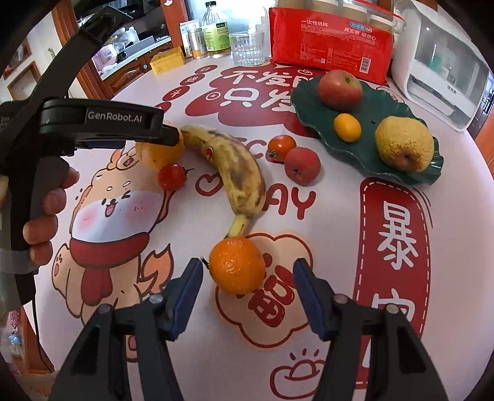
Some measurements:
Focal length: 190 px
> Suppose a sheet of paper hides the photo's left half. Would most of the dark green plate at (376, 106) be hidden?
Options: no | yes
no
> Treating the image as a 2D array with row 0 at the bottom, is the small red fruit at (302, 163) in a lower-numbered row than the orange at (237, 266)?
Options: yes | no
no
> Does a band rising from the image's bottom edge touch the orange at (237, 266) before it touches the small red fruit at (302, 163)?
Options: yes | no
yes
